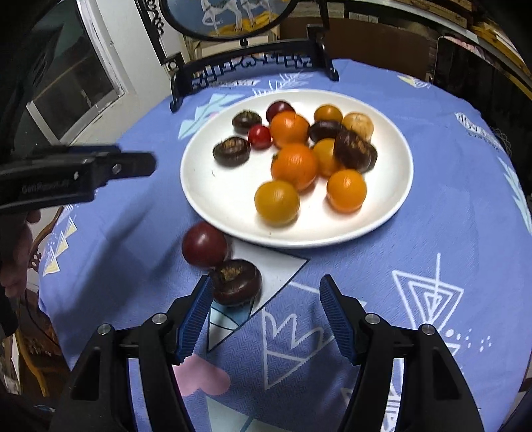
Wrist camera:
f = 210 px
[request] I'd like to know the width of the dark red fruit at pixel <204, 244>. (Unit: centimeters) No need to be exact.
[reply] Approx. 4 centimeters
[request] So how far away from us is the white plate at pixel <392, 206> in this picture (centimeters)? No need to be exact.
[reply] Approx. 14 centimeters
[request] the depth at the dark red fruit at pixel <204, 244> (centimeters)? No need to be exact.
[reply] Approx. 15 centimeters
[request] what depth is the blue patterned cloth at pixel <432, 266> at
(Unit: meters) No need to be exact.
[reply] Approx. 0.14 meters
